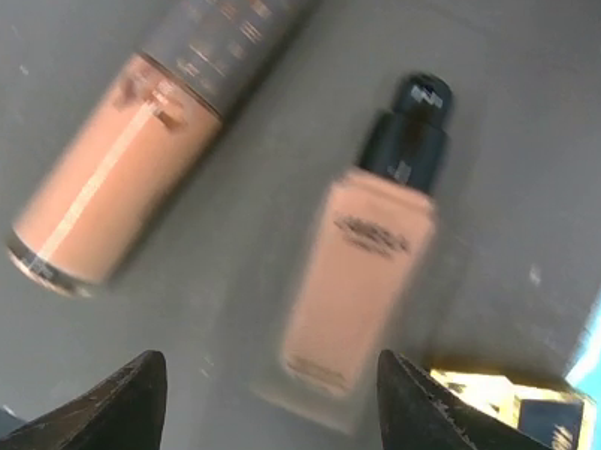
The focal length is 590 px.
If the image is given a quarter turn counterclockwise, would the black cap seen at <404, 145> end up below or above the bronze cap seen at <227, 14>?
Above
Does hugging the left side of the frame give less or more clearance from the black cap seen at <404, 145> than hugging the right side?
More
